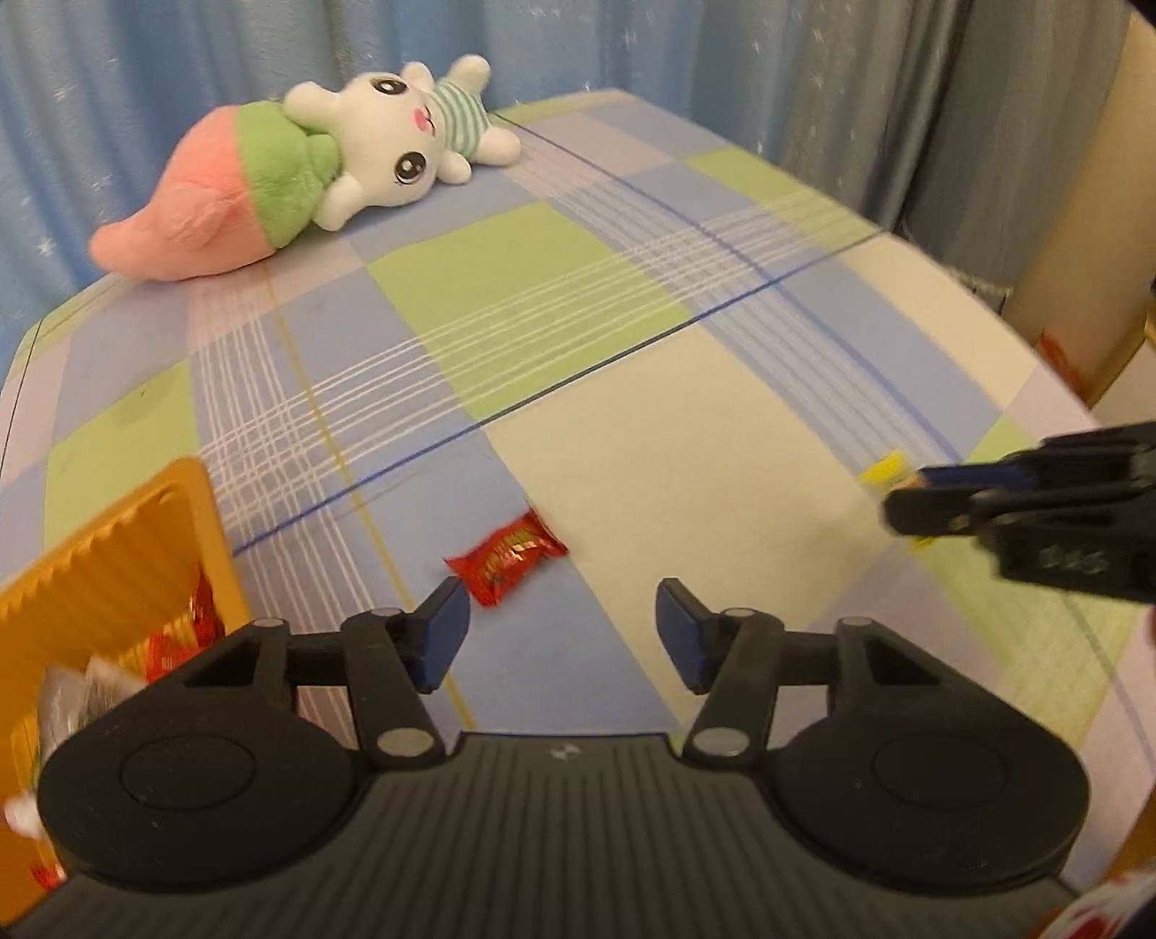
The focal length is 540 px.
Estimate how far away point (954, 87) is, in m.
0.737
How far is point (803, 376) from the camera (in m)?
0.292
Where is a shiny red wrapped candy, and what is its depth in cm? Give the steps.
Position in the image: (509, 555)
Opposite edges: (490, 534), (523, 579)
Size in the image = √((523 − 490)² + (579 − 534)²) = 56 px
Real size ≈ 2.4 cm
Depth = focal length × real size / size in the image = 540 × 2.4 / 56 = 23.1 cm
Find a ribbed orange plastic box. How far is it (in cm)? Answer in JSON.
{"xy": [109, 571], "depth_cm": 17.6}
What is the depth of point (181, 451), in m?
0.270
